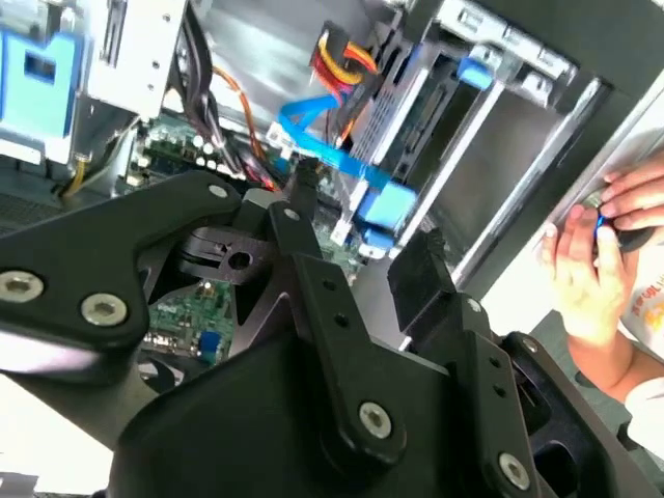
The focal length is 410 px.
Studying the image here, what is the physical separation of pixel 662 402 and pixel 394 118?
0.663 m

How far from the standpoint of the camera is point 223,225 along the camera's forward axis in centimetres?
9.9

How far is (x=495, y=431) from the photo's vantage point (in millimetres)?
73

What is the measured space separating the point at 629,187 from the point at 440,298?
40.3 cm

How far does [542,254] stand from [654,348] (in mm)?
323

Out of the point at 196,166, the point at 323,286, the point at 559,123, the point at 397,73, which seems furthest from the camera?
the point at 196,166

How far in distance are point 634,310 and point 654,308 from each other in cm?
2.7

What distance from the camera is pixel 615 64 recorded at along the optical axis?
0.197 m

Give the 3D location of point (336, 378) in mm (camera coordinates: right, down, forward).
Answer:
(1, 21, 66)

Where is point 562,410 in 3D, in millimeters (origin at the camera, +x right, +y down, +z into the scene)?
(55, 39, 96)

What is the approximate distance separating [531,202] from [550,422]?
16.5cm

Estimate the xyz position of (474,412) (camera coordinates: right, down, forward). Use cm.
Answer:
(2.7, 3.1, 7.6)

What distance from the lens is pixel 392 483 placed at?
62 millimetres

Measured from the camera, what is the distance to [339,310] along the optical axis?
8.1cm

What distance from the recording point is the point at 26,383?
57 mm

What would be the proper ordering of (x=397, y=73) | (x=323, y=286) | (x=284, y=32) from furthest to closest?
(x=284, y=32) > (x=397, y=73) > (x=323, y=286)

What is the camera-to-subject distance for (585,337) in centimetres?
52.9

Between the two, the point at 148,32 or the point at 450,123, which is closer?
the point at 148,32

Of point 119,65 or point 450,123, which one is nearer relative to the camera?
point 119,65

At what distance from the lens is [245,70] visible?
1.096 ft

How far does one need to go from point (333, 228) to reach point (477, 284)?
11.7 cm

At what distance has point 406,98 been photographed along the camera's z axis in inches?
8.66
